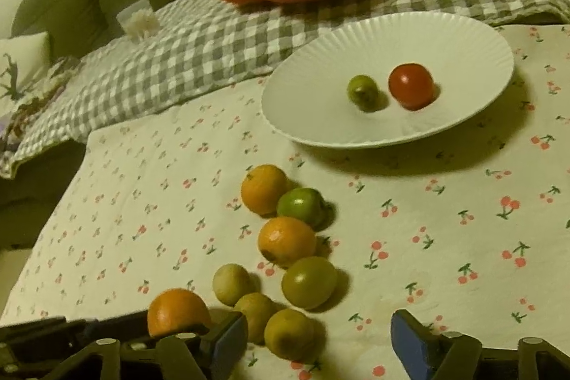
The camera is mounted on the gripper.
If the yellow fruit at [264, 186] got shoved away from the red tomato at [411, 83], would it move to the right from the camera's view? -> no
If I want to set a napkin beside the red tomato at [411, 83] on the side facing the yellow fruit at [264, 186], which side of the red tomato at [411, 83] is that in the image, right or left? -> left
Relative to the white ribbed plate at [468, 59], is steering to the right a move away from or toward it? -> toward
